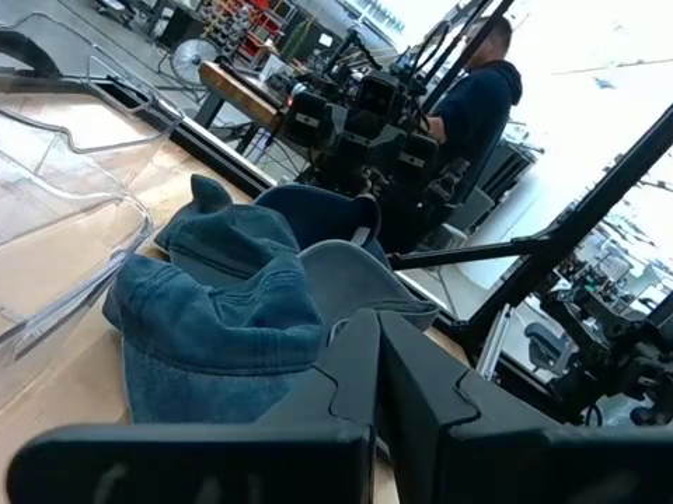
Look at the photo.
Q1. What's the z-distance of point (86,370) from the camera (cm)?
A1. 27.7 cm

Q2. Find the distance between point (49,373) and the camera. Report lengths in cm.
A2. 26.0 cm

Q3. Camera distance of point (281,39) (cm)?
A3. 367.5 cm

Q4. Which of these two is further from the camera: point (69,273), point (275,413)?
A4. point (69,273)

